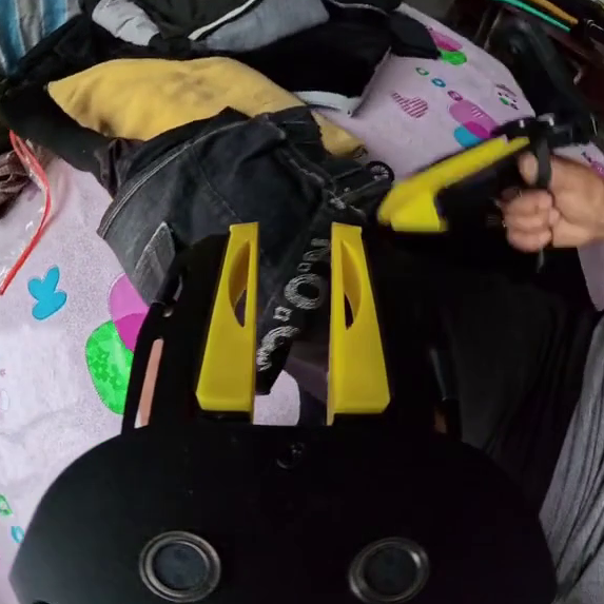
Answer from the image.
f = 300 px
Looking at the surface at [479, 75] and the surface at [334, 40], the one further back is the surface at [479, 75].
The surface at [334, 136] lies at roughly 524 millimetres from the camera.
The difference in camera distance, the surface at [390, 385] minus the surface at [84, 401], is -336 millimetres.
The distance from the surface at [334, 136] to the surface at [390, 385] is 569 millimetres.
